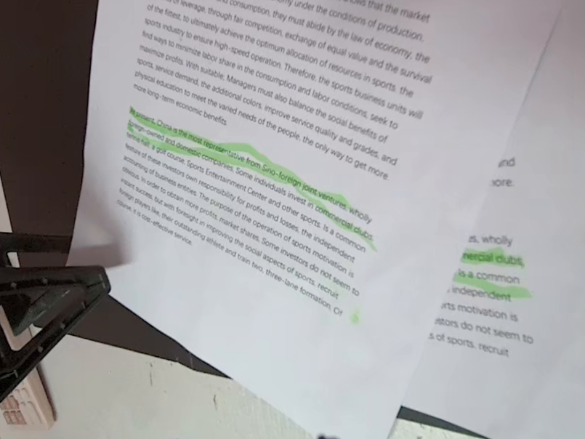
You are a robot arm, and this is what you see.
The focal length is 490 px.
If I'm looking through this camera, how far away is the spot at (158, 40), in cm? 27.5 cm.
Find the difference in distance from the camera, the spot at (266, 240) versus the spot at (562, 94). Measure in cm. 9.2 cm.
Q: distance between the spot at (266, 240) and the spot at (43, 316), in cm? 14.0 cm.
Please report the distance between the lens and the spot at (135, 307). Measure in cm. 34.4 cm.
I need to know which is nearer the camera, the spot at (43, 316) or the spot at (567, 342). The spot at (567, 342).
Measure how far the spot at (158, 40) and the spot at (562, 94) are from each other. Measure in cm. 20.8 cm.
